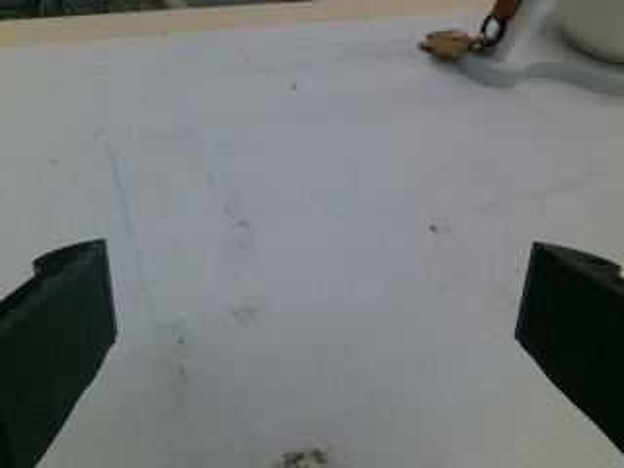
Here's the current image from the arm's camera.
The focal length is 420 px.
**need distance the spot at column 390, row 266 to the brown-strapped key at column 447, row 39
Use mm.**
262

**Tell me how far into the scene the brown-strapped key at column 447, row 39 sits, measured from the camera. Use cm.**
39.7

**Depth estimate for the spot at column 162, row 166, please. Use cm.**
25.5

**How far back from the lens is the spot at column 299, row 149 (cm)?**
28.7

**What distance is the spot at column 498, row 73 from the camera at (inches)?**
14.7

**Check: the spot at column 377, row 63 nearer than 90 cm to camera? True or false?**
True.

